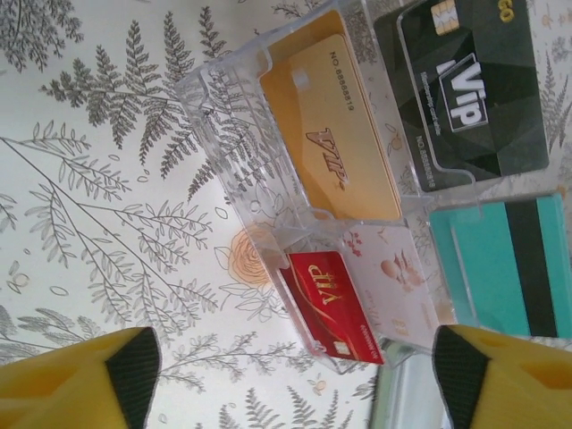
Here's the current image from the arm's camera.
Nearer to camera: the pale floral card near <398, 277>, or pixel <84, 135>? pixel <84, 135>
